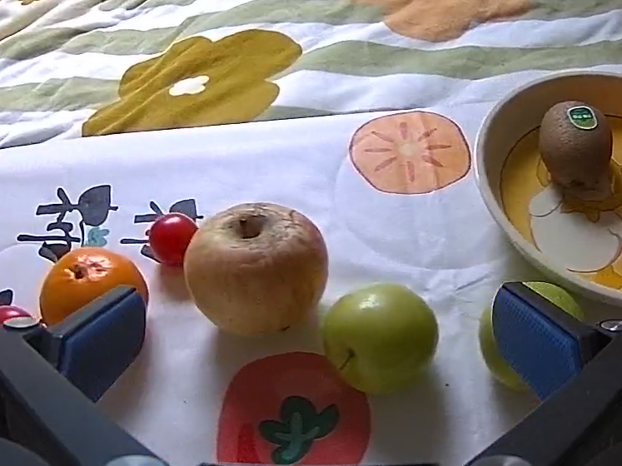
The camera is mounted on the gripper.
<question>gripper aperture needed for the pale apple at pixel (256, 260)? (Unit: inches) Roughly is fine.</question>
<answer>about 3 in</answer>
<question>Work out whether the pale apple at pixel (256, 260) or the cherry tomato at pixel (169, 235) is the more distant one.</question>
<answer>the cherry tomato</answer>
<question>Depth of the kiwi at pixel (576, 133) from the viewer? (Unit: inches) Roughly is fine.</question>
<answer>about 14 in</answer>
